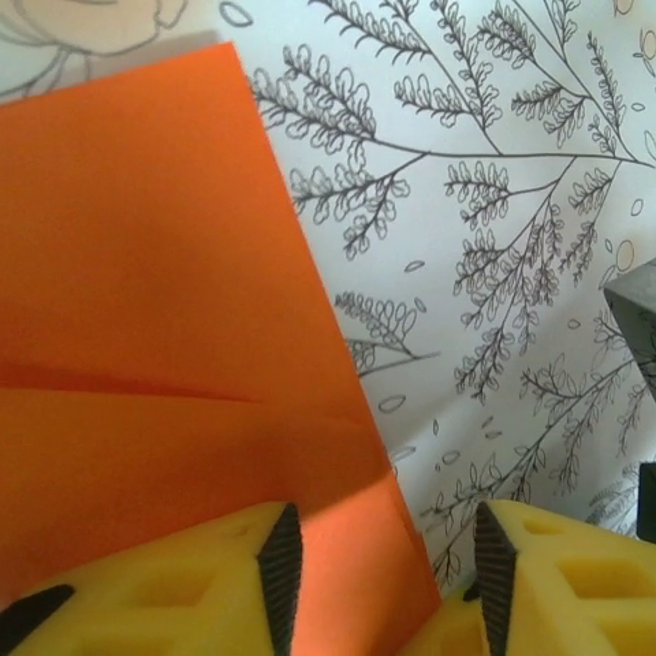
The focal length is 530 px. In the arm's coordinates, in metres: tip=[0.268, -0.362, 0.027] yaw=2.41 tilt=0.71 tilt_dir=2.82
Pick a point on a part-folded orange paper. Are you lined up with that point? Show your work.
Part-folded orange paper: pixel (146, 379)
Going straight down, the gripper lands at: (353, 500)
Offset right in the image ≈ -0.034 m
Offset up in the image ≈ 0.031 m
Image right, in the arm's axes = (cos(yaw), sin(yaw)) = (cos(2.41), sin(2.41)) = (-0.744, 0.668)
Image up, in the arm's axes = (-sin(yaw), cos(yaw)) = (-0.668, -0.744)
Move = offset right × image right + offset up × image up = -0.034 × (-0.744, 0.668) + 0.031 × (-0.668, -0.744) = (0.005, -0.046) m
Goal = tip + move = (0.268, -0.362) + (0.005, -0.046) = (0.273, -0.408) m
Length of the move = √(0.005² + (-0.046)²) = 0.046 m
Lined up (within 0.02 m)? 0.046 ≥ 0.02, so no
